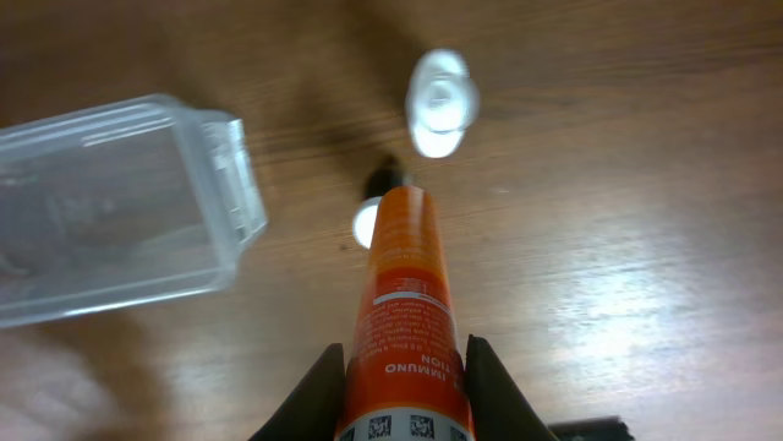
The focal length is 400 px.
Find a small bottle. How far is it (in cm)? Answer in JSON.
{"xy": [442, 104], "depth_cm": 20.2}
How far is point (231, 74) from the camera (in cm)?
32.8
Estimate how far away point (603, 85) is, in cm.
30.5
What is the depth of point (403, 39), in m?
0.309
